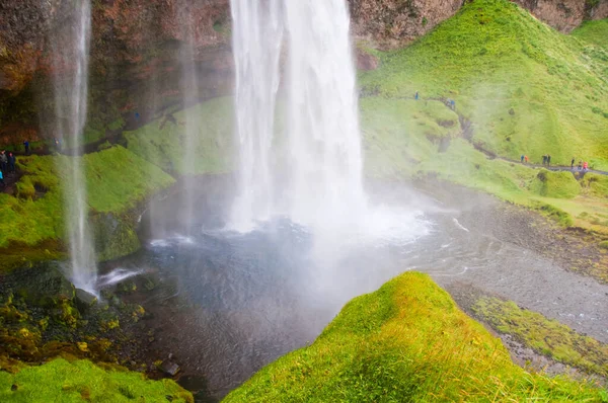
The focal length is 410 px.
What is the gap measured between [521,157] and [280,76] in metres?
29.9

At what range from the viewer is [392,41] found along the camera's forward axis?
216 ft

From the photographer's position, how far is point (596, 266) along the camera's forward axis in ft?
87.0

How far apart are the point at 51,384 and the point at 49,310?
7.31m

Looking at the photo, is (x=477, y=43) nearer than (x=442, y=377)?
No

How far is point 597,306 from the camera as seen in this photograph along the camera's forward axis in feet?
72.8

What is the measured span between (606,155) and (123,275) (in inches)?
1989

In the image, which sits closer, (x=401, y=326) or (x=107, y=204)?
(x=401, y=326)

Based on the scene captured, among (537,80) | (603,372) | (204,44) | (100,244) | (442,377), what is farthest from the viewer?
(537,80)

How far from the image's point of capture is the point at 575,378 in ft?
52.4

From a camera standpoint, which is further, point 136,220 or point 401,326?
point 136,220

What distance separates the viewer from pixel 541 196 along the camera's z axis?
128ft

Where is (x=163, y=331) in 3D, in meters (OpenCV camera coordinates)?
(-6.58, 6.11, 19.31)

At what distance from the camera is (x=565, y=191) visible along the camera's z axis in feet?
127

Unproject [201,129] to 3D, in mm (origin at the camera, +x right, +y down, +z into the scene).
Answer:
(-11060, -7791, 44281)

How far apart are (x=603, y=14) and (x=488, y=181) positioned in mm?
60403

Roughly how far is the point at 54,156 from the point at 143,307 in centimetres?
1620

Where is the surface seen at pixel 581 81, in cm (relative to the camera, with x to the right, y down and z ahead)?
(3822, -1656, 5678)

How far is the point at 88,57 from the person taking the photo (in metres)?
32.0

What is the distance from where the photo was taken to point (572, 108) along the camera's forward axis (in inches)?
2023

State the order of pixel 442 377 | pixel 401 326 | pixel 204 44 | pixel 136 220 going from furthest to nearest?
1. pixel 204 44
2. pixel 136 220
3. pixel 401 326
4. pixel 442 377

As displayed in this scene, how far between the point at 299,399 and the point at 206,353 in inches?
337

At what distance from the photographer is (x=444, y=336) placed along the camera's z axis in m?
12.5
